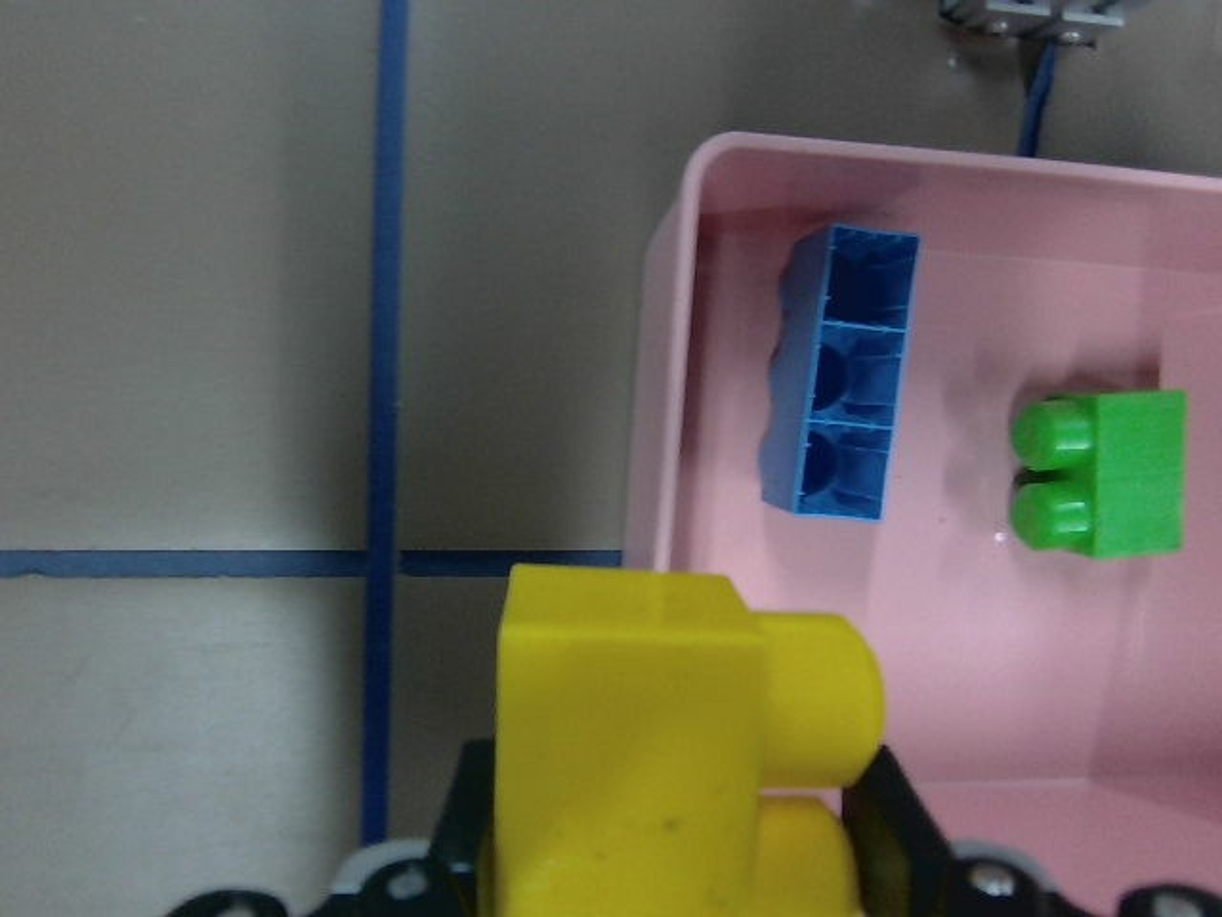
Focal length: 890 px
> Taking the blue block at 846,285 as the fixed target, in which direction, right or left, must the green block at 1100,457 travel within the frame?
left
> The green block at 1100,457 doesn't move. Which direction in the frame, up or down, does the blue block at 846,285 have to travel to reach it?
down
